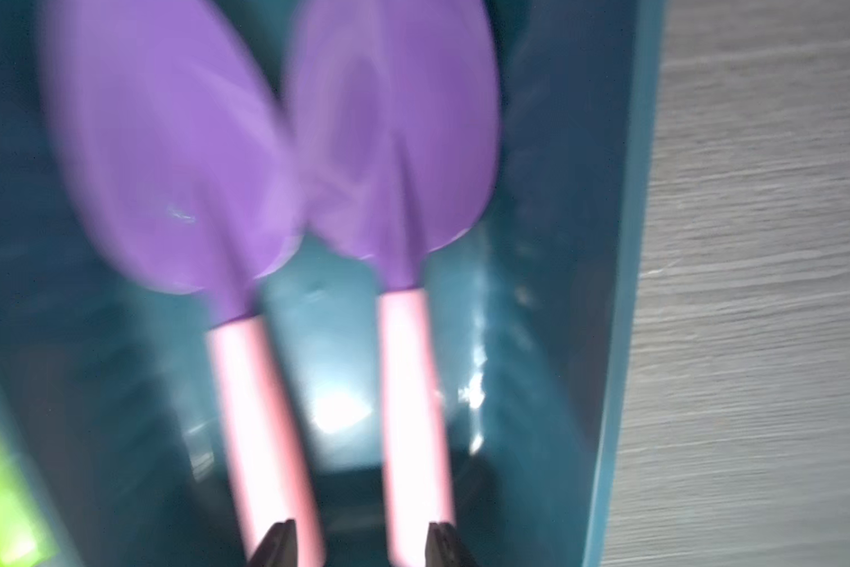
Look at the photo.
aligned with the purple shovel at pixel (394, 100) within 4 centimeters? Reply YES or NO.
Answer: NO.
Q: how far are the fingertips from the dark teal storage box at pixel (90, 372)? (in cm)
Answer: ~11.0 centimeters.
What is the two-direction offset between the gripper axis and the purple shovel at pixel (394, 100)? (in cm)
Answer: 0.6 centimeters to the right / 9.4 centimeters up.
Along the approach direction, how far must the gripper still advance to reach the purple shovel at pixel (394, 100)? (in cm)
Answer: ~7.5 centimeters.
